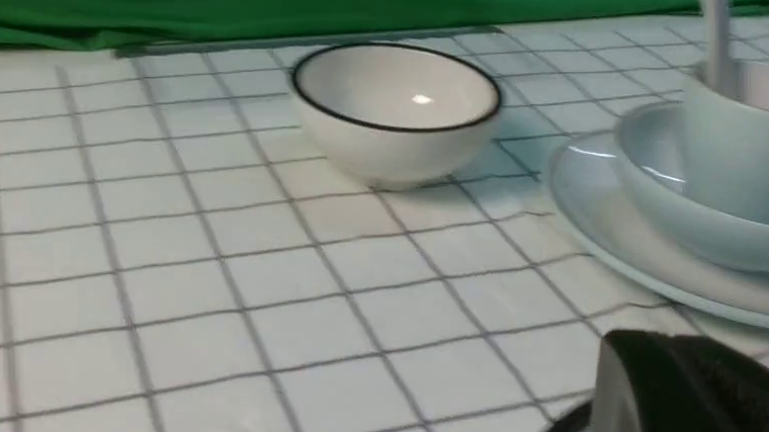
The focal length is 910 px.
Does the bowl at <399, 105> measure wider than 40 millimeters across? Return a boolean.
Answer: true
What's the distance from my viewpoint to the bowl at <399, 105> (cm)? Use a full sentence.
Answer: In this image, the depth of the bowl at <399, 105> is roughly 51.7 centimeters.
